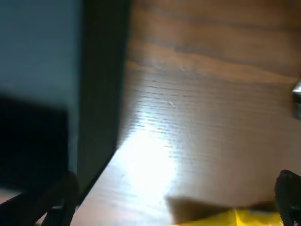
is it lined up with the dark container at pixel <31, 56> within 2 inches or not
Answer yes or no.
No.
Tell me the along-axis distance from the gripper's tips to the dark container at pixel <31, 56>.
12.3 centimeters.
